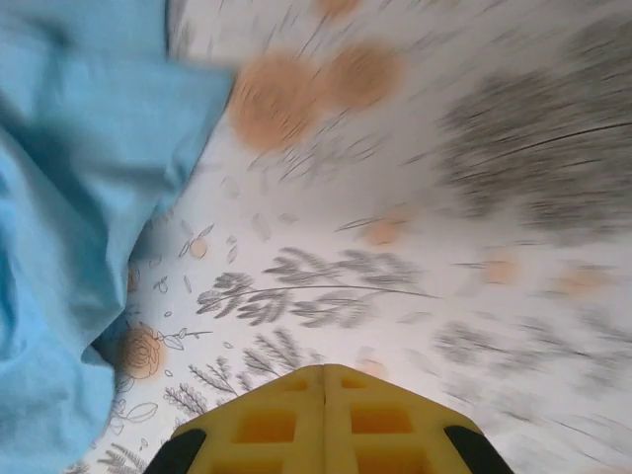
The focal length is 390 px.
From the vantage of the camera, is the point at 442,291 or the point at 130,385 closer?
the point at 442,291

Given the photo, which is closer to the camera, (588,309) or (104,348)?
(588,309)

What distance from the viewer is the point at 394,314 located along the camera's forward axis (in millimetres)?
163

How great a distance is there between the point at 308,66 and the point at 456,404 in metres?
0.158

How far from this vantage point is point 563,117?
5.74 inches

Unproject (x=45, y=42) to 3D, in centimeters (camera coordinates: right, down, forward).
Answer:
(-13.7, -9.7, 19.1)

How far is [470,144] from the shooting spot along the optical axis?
6.10 inches

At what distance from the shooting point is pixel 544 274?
148 mm

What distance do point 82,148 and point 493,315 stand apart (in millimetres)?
207

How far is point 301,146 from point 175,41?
0.087 meters

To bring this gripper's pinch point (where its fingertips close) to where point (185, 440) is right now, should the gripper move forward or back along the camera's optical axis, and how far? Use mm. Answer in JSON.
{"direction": "back", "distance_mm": 34}

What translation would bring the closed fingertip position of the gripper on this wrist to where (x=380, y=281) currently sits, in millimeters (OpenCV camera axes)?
(25, -16, 72)

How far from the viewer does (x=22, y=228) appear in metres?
0.170

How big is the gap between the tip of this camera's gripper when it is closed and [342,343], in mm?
78

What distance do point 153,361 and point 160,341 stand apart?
12 mm

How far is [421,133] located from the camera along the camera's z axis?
0.160 meters

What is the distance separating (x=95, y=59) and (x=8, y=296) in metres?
0.129

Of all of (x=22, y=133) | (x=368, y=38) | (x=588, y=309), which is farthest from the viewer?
(x=22, y=133)

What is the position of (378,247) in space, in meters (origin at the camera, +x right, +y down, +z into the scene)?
(0.026, 0.005, 0.165)

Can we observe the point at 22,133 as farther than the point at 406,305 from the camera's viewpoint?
Yes

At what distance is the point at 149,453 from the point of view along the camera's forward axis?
19.7cm

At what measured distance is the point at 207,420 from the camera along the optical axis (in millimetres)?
66

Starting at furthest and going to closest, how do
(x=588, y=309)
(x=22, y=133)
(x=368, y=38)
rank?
(x=22, y=133) → (x=368, y=38) → (x=588, y=309)

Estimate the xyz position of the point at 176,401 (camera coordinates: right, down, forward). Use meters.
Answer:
(-0.072, 0.083, 0.192)

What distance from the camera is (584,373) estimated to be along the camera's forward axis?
0.474 ft

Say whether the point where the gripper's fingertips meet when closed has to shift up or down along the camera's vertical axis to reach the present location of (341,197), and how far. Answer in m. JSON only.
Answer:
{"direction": "up", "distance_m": 0.053}

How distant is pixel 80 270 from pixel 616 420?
0.743 feet
